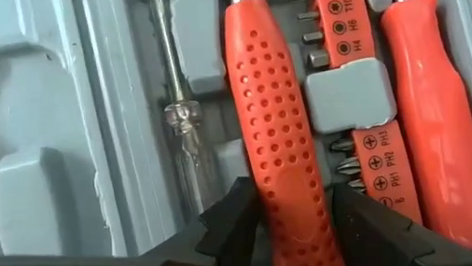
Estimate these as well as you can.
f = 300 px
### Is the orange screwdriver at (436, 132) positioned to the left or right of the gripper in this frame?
Right.

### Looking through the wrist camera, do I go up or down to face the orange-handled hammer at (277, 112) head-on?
Up.

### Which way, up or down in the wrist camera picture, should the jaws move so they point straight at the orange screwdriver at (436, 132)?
Up.

